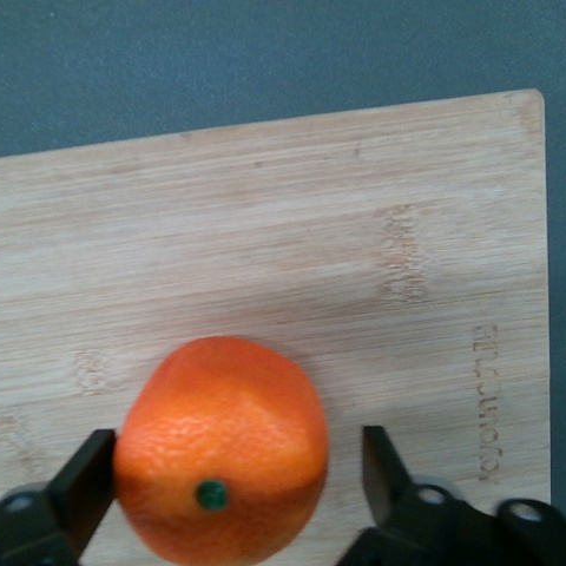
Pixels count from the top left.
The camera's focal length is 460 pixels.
1. Along the hand's own axes, what displacement gets it to the orange located at (222,453)?
a: 3 millimetres left; 22 millimetres up; 41 millimetres back
b: 3 millimetres left; 22 millimetres down; 41 millimetres back
a: 3 millimetres left; 22 millimetres up; 41 millimetres back
2. You're looking through the wrist camera. How would you move to aim straight at the wooden cutting board located at (368,242)?
a: 46 millimetres left; 78 millimetres up
b: 46 millimetres left; 78 millimetres down
c: 46 millimetres right; 78 millimetres up
d: 46 millimetres right; 78 millimetres down
c: 46 millimetres right; 78 millimetres up
3. In the direction the gripper is pointing, how far off is the wooden cutting board located at (368,242)? A rough figure will do.
13 millimetres
